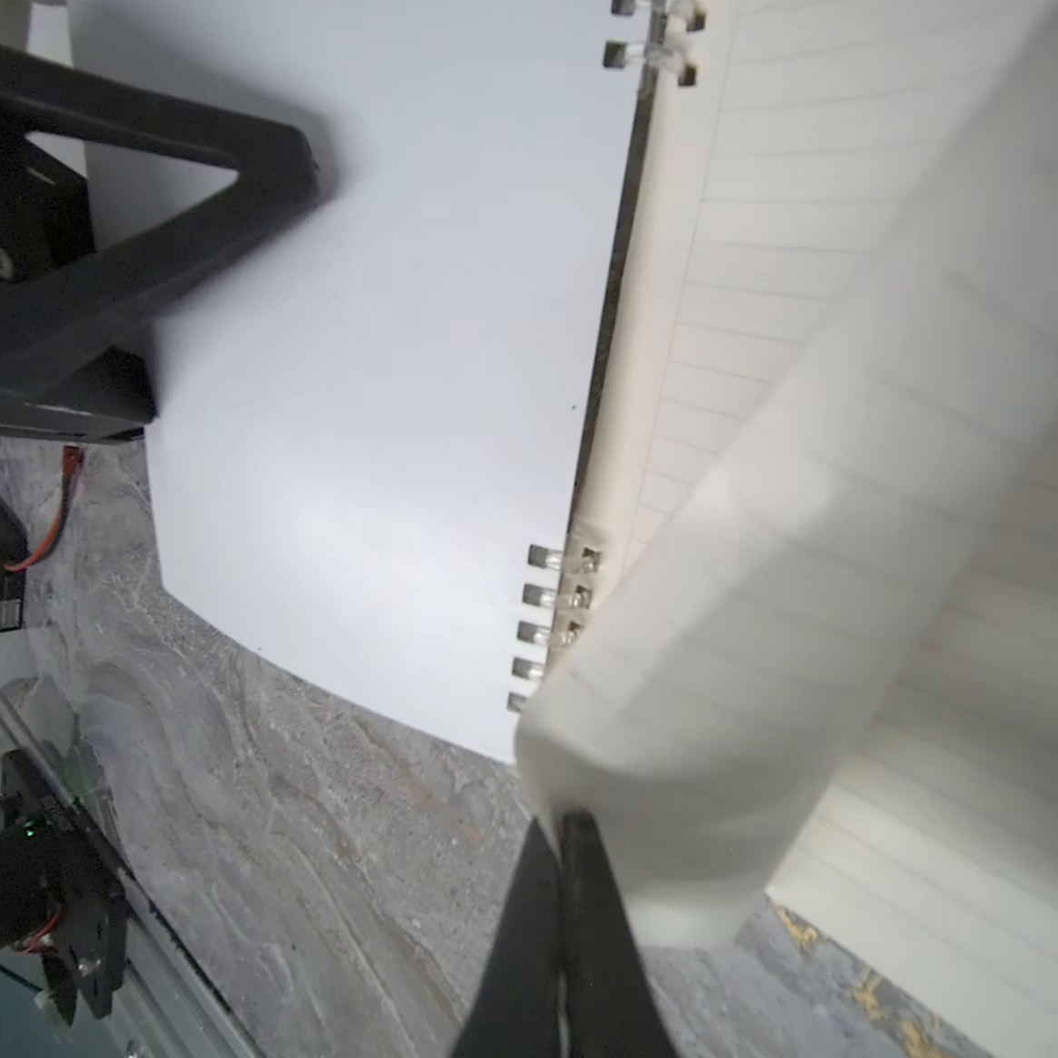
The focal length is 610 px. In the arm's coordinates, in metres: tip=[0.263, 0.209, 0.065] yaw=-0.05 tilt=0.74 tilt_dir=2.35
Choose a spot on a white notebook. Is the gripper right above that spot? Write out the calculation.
White notebook: at (1014, 667)
Spot straight below the gripper: (712, 736)
Error right in the image ≈ 0.058 m
Error up in the image ≈ 0.024 m
Image right, in the arm's axes = (cos(yaw), sin(yaw)) = (cos(-0.05), sin(-0.05)) = (0.999, -0.050)
Image up, in the arm's axes = (-sin(yaw), cos(yaw)) = (0.050, 0.999)
Move = error right · image right + error up · image up = 0.058 · (0.999, -0.050) + 0.024 · (0.050, 0.999) = (0.059, 0.021) m
Goal = tip + move = (0.263, 0.209) + (0.059, 0.021) = (0.322, 0.230) m
Length of the move = √(0.059² + 0.021²) = 0.063 m
Lined up (within 0.02 m)? 0.063 ≥ 0.02, so no
